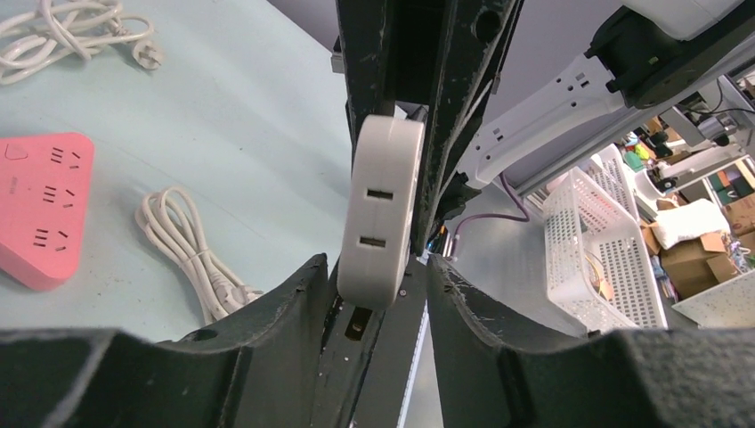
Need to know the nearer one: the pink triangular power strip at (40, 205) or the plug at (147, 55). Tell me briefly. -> The nearer one is the pink triangular power strip.
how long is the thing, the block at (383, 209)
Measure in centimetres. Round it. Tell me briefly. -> Roughly 5 cm at its longest.
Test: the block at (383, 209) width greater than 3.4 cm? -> no
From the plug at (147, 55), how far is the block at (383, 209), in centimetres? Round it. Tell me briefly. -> Around 51 cm, point to point.
